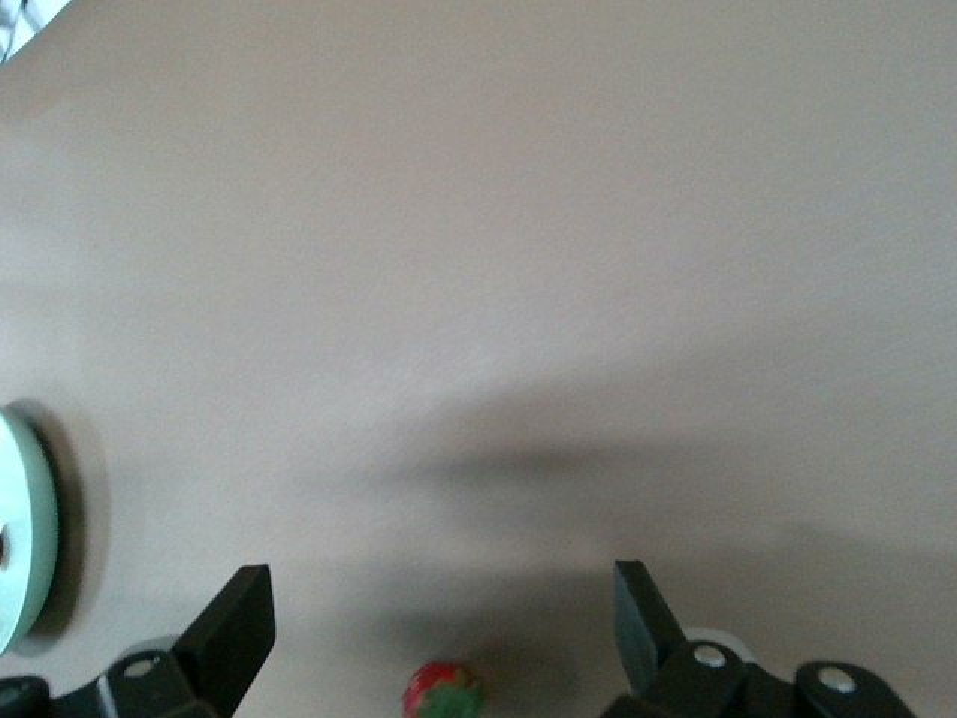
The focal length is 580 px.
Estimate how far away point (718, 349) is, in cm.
20.5
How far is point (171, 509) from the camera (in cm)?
34.9
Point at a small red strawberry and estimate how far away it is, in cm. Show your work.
Pixel: (443, 688)
Edges: (407, 689), (480, 689)
Span in the image = 480 - 407 = 73 px
Physical span ~ 3.2 cm
Depth = focal length * physical span / span in the image = 580 * 3.2 / 73 = 25.4 cm
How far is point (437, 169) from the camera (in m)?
0.265
